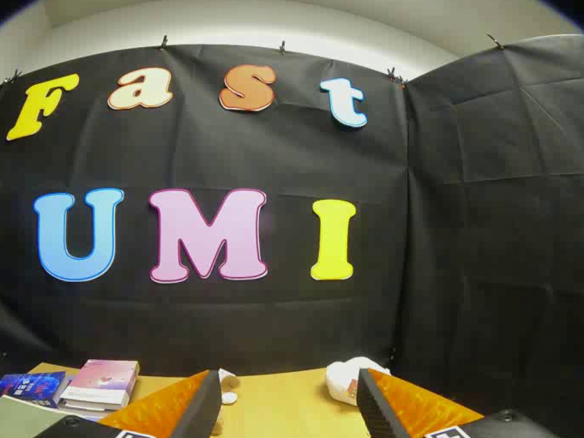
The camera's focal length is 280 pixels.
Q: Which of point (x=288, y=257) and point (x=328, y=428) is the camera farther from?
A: Point (x=288, y=257)
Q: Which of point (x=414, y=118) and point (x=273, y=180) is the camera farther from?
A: Point (x=414, y=118)
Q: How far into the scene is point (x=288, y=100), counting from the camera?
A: Roughly 95.5cm
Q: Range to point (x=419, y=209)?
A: Roughly 100.6cm
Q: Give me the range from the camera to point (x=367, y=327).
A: Roughly 94.5cm
